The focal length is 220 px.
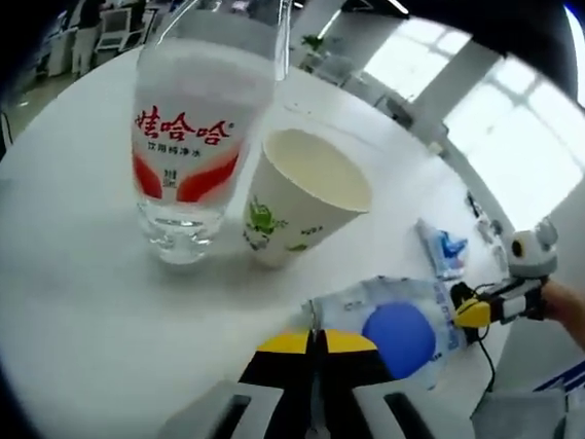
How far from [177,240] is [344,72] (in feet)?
10.909

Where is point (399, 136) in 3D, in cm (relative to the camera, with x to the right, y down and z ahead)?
(45.1, -36.9, 81.2)

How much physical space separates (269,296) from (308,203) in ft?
0.251

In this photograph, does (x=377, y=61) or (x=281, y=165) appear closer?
(x=281, y=165)

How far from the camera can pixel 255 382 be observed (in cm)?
5.9

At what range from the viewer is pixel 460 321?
177 millimetres

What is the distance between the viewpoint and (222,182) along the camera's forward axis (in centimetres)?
8.3

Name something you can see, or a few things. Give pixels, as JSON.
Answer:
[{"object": "white table", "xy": [72, 292]}, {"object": "water bottle", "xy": [193, 138]}]

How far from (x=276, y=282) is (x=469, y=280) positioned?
41.8cm

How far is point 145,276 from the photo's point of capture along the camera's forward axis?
11.2 cm

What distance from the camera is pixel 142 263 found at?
0.377 feet

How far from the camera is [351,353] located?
0.075 meters

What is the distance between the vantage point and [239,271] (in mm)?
145

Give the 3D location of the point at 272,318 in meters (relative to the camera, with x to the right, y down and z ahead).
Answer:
(-0.014, 0.065, 0.134)

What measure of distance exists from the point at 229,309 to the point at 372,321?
0.106 metres

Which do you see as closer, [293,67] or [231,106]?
[231,106]

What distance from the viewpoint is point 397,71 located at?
2.645 m

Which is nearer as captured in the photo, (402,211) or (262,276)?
(262,276)
